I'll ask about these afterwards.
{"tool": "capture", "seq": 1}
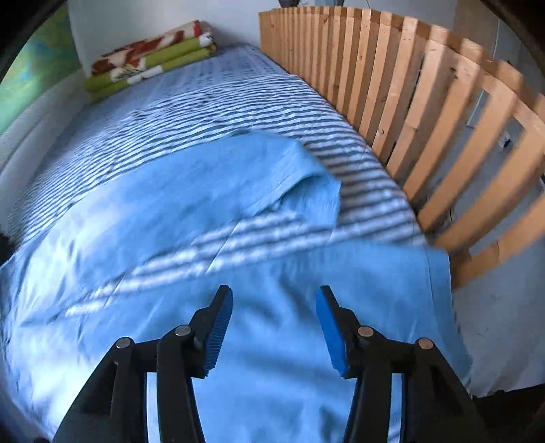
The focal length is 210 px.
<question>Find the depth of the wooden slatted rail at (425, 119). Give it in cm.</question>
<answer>19.4</answer>
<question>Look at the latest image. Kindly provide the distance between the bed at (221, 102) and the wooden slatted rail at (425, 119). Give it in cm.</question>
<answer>43.5</answer>
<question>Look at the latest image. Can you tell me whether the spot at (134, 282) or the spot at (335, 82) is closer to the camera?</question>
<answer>spot at (134, 282)</answer>
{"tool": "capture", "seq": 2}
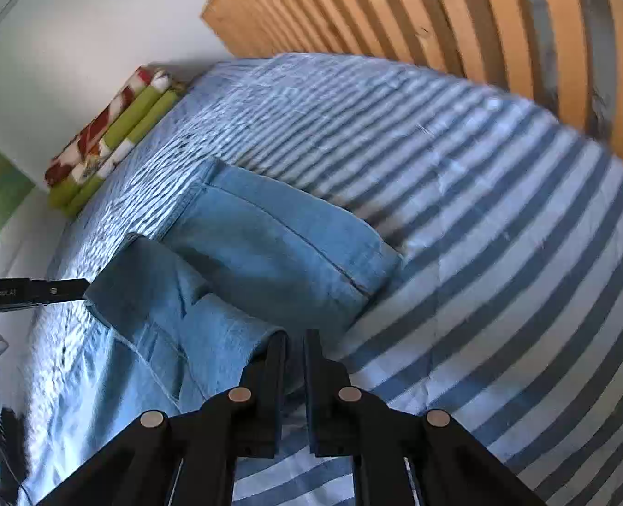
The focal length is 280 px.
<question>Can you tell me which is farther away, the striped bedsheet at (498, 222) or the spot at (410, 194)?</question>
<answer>spot at (410, 194)</answer>
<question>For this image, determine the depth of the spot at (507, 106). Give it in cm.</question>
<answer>16.5</answer>
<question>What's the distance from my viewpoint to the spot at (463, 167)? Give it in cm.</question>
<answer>16.0</answer>
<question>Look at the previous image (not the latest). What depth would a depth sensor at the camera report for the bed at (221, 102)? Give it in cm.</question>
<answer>43.1</answer>
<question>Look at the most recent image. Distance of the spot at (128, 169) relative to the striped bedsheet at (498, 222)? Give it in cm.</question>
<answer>97.2</answer>
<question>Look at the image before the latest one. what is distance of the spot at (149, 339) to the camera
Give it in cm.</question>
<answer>18.3</answer>
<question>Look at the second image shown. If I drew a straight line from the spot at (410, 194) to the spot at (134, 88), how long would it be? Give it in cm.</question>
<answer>125.7</answer>
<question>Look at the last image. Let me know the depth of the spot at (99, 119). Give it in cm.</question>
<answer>89.1</answer>
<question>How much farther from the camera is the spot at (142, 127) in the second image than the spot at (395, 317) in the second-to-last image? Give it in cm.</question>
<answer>79.0</answer>
